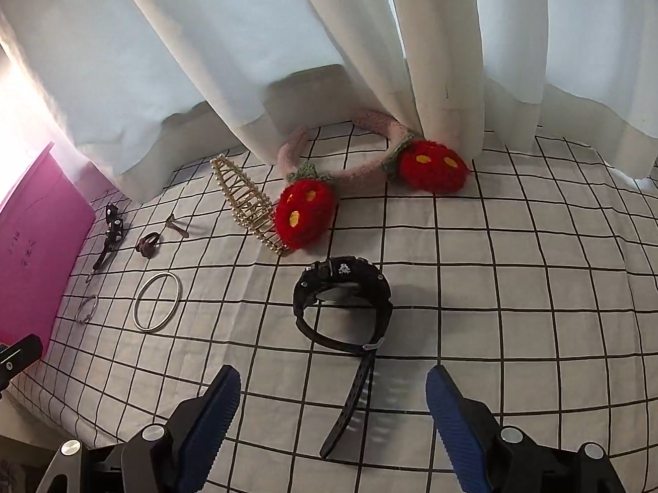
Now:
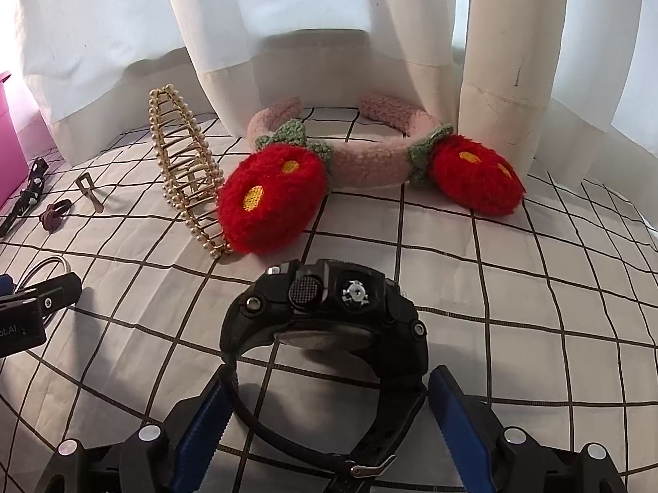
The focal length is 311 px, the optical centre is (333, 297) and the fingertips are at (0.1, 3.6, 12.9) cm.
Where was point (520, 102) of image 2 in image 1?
[454, 108]
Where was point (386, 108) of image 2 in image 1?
[371, 121]
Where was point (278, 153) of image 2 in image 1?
[302, 187]
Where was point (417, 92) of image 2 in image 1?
[387, 110]
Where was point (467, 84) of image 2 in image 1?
[417, 100]
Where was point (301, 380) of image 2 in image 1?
[336, 310]
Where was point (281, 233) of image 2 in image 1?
[315, 234]
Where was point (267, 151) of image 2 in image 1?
[295, 186]
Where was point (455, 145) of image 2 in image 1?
[412, 151]
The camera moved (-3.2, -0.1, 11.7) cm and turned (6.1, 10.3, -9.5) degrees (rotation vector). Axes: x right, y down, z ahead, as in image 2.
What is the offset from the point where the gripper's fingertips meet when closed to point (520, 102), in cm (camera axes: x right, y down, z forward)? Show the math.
Same point in image 1: (454, 108)
Lens distortion: too large to triangulate
Depth ≈ 14.8 cm
Right of the camera ≈ 12.4 cm
Down from the camera ≈ -13.0 cm
Offset = (right, down, depth) - fingertips = (12.4, -13.0, 14.8) - (0.1, 3.6, 12.9) = (12.3, -16.6, 1.9) cm
Between the fingers? no
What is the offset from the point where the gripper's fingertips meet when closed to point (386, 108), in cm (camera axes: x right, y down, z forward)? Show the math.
Same point in image 1: (371, 121)
Lens distortion: significant, but it mostly cancels in the depth
With the camera's turn undone = (371, 121) rotated by (-6.1, -10.3, 9.5) degrees = (339, 168)
Parallax in y = 168 - 108 = 60 px
Pixels from centre = 168 - 297 = -129 px
Depth = (focal length * move down - pixels from centre * move ahead) / parallax = (311 * (-0.1) - (-129) * 11.7) / 60 = (-31.1 - (-1509.3)) / 60 = 1478.2 / 60 = 24.6 cm
Right of the camera ≈ 5.0 cm
Down from the camera ≈ -17.4 cm
Offset = (right, down, depth) - fingertips = (5.0, -17.4, 24.6) - (0.1, 3.6, 12.9) = (4.9, -21.0, 11.7) cm
Between the fingers? no
